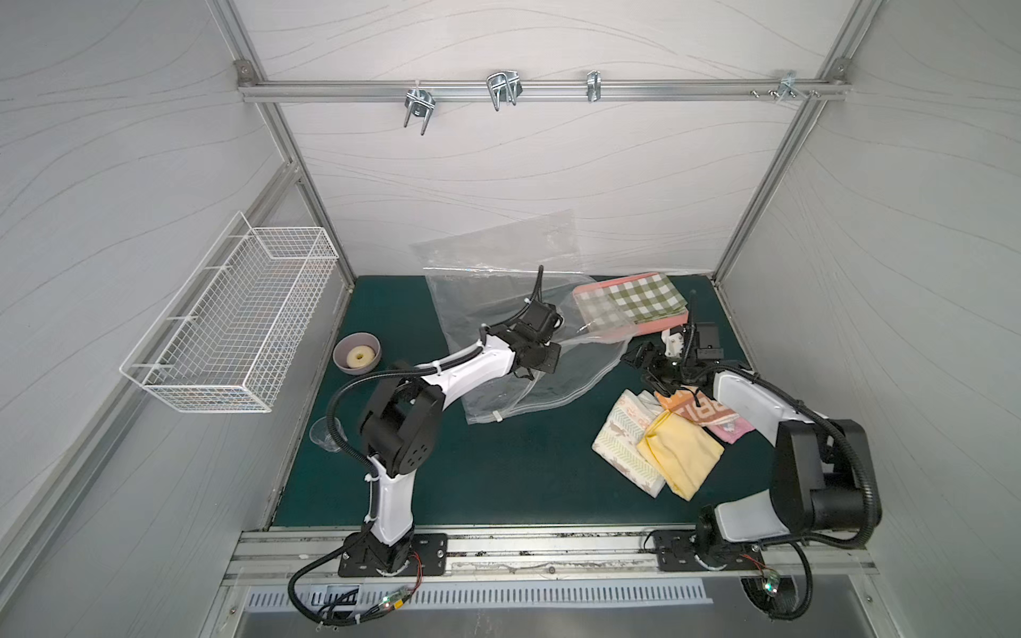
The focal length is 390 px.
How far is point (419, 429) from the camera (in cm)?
49.3
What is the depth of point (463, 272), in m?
1.256
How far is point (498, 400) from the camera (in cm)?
92.8
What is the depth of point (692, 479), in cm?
82.6
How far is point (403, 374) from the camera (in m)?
0.520
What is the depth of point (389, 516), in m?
0.593
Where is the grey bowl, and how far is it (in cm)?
(356, 354), 100.8 cm
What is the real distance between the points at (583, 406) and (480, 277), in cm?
54.0
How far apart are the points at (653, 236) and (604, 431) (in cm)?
65.6
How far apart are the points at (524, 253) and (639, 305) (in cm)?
38.5
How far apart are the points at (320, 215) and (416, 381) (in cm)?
74.4
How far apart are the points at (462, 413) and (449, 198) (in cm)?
57.5
